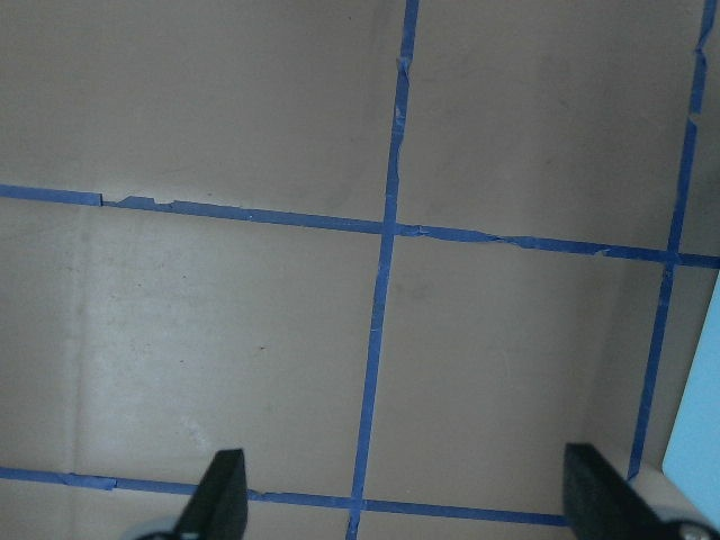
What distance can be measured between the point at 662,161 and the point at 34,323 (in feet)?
1.746

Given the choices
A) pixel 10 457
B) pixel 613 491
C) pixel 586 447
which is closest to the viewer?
pixel 613 491

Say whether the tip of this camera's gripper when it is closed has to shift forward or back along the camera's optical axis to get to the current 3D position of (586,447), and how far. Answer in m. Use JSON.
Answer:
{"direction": "back", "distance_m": 0.020}

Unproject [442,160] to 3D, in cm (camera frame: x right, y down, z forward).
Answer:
(6.5, -8.8, 42.2)

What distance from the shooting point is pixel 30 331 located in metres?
0.432

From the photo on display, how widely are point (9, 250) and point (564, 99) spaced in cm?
46.4

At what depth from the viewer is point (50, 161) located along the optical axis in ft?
1.368

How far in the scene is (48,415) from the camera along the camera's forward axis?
0.441 meters

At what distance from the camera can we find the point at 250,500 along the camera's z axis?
0.453 metres

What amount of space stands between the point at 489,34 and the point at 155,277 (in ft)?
1.086

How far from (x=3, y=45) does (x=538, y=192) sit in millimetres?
439

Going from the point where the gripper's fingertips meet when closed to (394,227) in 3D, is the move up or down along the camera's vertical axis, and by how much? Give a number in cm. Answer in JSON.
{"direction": "up", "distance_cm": 9.2}

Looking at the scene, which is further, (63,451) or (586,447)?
(63,451)

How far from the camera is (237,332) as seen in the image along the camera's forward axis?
436 millimetres

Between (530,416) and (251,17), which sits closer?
(251,17)

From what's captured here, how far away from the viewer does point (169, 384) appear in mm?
440

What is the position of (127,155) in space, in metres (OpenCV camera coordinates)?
(-0.187, -0.091, 0.417)

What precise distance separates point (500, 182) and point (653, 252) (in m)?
0.142

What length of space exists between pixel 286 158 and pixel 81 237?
0.587 feet

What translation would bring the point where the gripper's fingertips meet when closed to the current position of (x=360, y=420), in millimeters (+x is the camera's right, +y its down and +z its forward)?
(-13, 70, 286)

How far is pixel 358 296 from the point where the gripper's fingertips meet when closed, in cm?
27.6

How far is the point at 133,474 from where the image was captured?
44.8 cm

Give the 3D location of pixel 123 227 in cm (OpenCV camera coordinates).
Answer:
(-19.4, -3.4, 42.4)

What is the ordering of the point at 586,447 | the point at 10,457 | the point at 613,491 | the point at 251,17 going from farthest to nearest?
1. the point at 10,457
2. the point at 251,17
3. the point at 586,447
4. the point at 613,491

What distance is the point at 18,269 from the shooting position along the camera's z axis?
42.6 centimetres

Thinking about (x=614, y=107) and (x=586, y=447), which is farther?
(x=614, y=107)

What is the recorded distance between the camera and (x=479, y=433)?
0.449 meters
